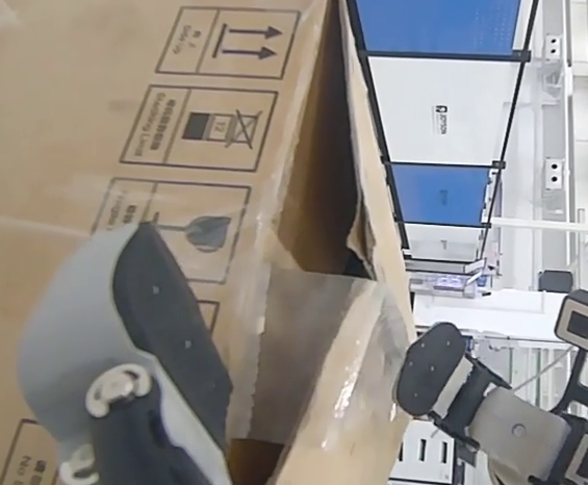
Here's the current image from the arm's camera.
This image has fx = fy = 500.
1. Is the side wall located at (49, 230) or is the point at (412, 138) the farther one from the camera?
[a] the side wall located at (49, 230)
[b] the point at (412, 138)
b
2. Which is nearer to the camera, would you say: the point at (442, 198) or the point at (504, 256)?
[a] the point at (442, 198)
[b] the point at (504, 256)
a
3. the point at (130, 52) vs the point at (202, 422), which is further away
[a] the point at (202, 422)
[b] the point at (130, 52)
b
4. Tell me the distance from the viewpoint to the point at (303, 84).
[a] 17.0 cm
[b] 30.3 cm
a
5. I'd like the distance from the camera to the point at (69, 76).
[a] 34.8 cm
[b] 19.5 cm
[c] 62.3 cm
b
